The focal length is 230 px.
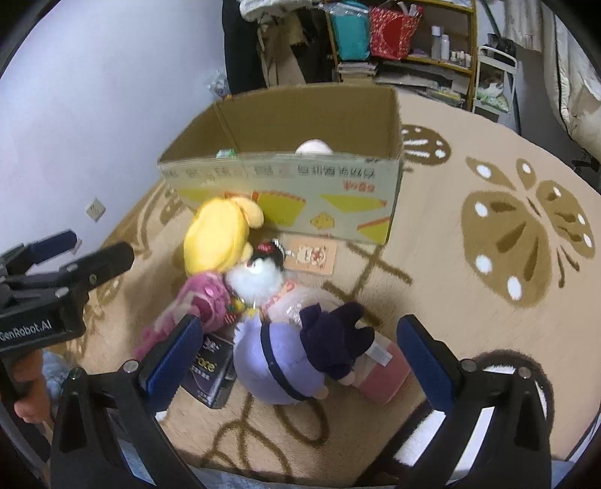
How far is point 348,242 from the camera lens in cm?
24.1

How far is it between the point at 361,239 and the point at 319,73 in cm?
120.2

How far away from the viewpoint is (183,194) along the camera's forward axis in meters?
0.25

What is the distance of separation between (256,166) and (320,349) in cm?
14.6

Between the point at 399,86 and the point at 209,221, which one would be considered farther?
the point at 399,86

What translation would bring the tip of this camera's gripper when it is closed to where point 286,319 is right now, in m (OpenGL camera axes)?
(-0.013, -0.023, -0.061)

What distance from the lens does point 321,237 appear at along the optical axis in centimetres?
24.9

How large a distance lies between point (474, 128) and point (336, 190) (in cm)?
40.4

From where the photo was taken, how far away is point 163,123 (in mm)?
901

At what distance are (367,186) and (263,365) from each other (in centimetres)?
14.7

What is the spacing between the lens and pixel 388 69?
0.83 m

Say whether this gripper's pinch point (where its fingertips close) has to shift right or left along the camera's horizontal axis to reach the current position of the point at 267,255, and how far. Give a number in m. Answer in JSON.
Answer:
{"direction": "left", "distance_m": 0.031}

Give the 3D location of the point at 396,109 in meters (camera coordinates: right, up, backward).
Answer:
(0.092, 0.133, -0.178)

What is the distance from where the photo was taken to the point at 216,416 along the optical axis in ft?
0.55

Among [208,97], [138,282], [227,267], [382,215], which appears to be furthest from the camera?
[208,97]

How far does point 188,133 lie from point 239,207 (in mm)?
140

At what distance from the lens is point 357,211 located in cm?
19.3

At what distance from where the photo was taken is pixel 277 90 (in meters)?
0.24

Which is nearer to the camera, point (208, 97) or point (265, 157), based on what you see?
point (265, 157)

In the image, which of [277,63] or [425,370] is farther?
[277,63]

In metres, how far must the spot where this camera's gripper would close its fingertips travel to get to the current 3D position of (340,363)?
0.05

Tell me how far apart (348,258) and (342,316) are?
0.09 m

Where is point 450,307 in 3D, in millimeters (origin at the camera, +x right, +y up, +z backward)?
(141, -54, -179)

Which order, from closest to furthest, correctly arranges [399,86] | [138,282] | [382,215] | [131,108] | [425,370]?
1. [425,370]
2. [382,215]
3. [138,282]
4. [131,108]
5. [399,86]

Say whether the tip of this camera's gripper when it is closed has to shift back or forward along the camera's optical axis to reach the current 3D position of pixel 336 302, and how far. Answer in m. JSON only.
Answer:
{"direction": "forward", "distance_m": 0.071}

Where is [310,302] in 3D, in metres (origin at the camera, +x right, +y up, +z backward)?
(0.009, -0.045, -0.195)

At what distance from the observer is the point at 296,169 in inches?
6.62
